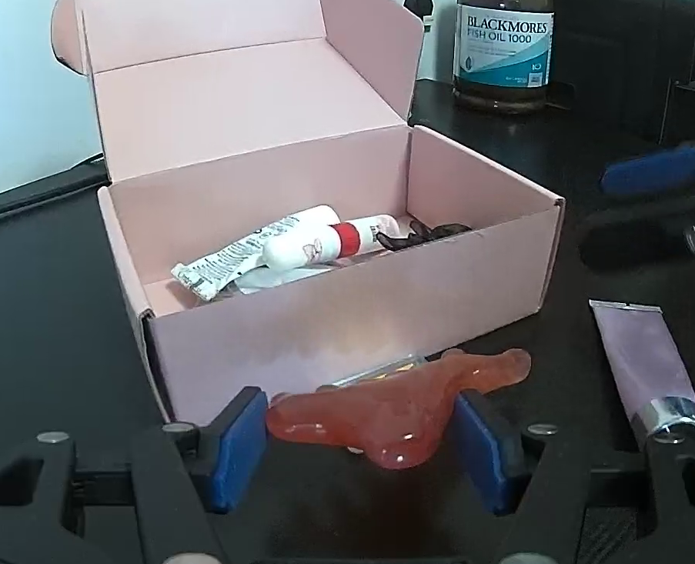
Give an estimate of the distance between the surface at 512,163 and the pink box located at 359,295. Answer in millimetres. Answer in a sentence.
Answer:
The 3D distance between the surface at 512,163 and the pink box located at 359,295 comes to 275 millimetres.
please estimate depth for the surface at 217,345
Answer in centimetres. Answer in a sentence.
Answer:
The camera sees the surface at 217,345 at a depth of 17.7 centimetres.
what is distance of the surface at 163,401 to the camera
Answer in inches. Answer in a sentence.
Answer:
The distance between the lens and the surface at 163,401 is 7.4 inches.
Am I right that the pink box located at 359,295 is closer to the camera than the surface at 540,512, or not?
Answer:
no
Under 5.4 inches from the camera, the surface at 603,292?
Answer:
no
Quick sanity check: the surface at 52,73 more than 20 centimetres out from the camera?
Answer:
yes
